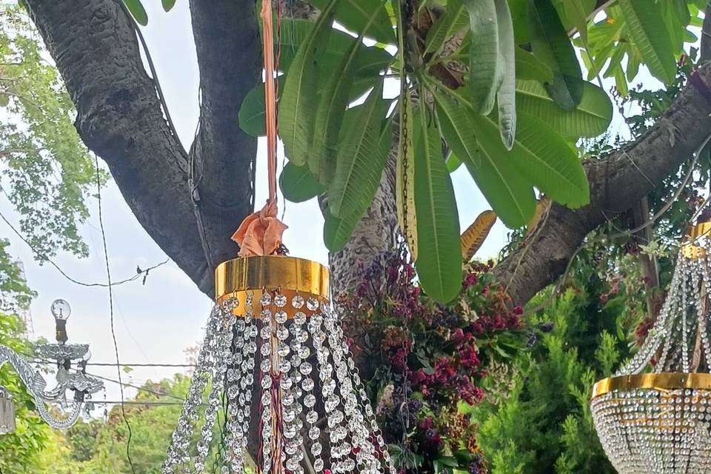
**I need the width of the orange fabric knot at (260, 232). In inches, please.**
Approximately 3.4 inches.

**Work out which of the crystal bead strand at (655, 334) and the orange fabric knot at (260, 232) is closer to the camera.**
It looks like the orange fabric knot is nearer.

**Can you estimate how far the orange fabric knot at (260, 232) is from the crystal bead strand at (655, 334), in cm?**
Best guess: 119.4 centimetres.

